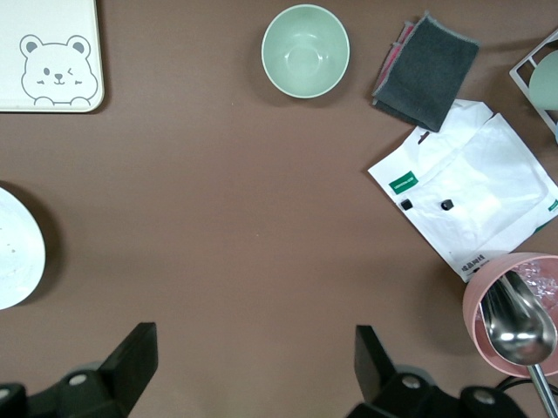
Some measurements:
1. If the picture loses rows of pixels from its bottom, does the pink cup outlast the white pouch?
No.
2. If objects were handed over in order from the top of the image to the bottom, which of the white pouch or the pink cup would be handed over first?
The white pouch.
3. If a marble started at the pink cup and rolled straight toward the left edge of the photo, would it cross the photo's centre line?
Yes.
